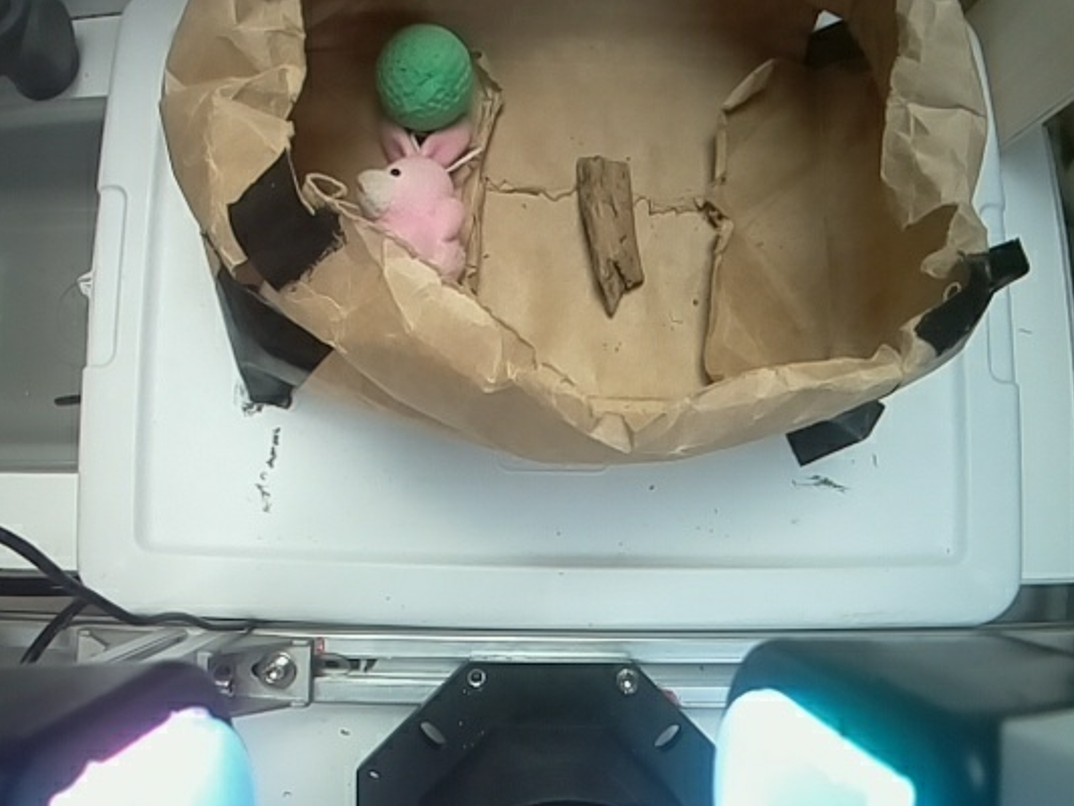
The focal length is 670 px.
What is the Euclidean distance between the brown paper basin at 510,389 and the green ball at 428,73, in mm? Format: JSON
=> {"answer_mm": 166}
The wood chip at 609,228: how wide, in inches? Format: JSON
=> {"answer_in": 0.9}
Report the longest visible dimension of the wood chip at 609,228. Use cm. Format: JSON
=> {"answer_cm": 6.2}
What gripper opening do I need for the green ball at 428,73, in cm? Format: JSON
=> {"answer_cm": 3.9}
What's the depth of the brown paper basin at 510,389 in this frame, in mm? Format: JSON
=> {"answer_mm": 155}
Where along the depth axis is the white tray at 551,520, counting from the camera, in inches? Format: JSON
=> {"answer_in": 10.9}
